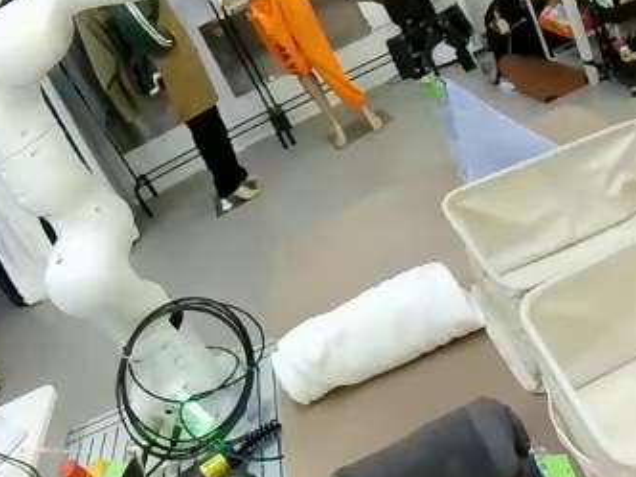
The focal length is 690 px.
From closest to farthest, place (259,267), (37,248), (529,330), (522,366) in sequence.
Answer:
(529,330) → (522,366) → (259,267) → (37,248)

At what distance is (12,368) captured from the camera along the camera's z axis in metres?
3.460

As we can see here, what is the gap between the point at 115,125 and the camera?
173.91 inches

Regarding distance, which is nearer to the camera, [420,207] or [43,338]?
[420,207]

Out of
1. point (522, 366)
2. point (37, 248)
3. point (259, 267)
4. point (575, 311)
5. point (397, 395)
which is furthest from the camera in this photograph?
point (37, 248)

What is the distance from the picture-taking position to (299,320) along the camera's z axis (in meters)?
0.972

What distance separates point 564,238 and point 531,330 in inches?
12.25

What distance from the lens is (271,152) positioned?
168.61 inches

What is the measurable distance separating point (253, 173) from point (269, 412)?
124.46 inches

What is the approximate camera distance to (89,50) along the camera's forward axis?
3.695 meters

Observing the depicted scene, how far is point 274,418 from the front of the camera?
3.398ft

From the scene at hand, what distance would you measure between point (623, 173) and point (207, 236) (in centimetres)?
302.7

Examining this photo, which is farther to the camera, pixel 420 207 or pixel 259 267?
pixel 259 267

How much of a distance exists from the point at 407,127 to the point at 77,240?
2.941 m

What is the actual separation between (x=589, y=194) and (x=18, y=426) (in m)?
1.099

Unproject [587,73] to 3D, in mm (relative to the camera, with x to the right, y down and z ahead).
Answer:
(1328, -828, 3220)

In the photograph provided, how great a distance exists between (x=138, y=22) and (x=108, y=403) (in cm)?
200.2

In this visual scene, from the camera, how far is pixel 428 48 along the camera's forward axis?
0.893 meters

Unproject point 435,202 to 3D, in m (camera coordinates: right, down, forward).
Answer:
(0.183, -0.057, 1.072)

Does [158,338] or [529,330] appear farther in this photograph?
[158,338]

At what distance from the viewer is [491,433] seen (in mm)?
563

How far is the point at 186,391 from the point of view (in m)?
1.051

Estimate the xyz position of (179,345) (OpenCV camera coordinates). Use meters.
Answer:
(-0.213, 0.163, 1.044)
